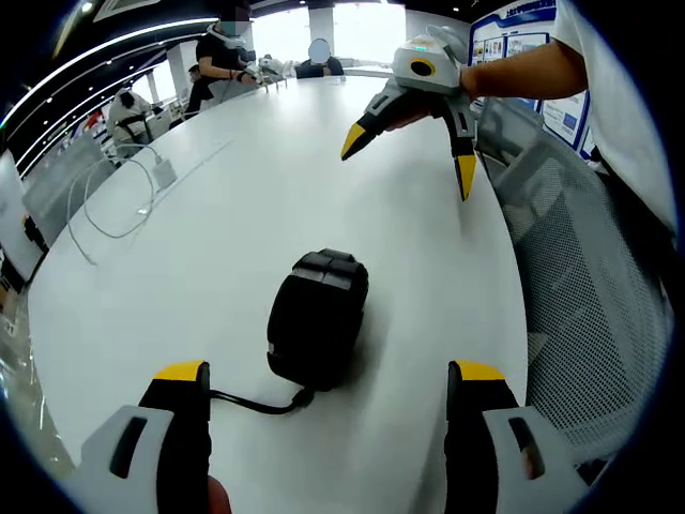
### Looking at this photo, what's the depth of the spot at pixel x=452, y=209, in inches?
The camera is separated from the spot at pixel x=452, y=209 by 11.2 in.

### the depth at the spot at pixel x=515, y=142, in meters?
From the lens, the spot at pixel x=515, y=142 is about 1.110 m away.

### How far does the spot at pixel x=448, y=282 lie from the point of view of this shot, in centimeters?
The distance between the lens and the spot at pixel x=448, y=282 is 21.3 cm.

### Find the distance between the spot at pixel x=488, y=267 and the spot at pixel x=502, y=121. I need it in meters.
Between the spot at pixel x=488, y=267 and the spot at pixel x=502, y=121, the distance is 1.648 m.

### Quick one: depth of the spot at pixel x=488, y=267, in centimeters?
Looking through the camera, the spot at pixel x=488, y=267 is about 22.2 cm away.

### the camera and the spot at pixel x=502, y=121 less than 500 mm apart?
no

